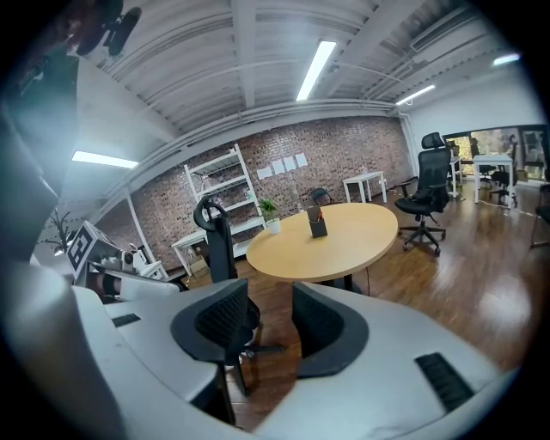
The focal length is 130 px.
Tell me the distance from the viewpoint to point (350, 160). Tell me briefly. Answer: Roughly 2.78 m.
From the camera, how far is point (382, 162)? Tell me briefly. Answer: Depth: 2.88 m.
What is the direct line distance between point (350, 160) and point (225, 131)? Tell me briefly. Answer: It comes to 2.99 m.
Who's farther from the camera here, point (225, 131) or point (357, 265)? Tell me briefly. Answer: That would be point (225, 131).
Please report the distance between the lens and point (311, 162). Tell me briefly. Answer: Around 2.69 m.
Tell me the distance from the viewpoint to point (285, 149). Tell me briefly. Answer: Around 2.58 m.
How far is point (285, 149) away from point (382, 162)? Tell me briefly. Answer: My estimate is 2.91 m.
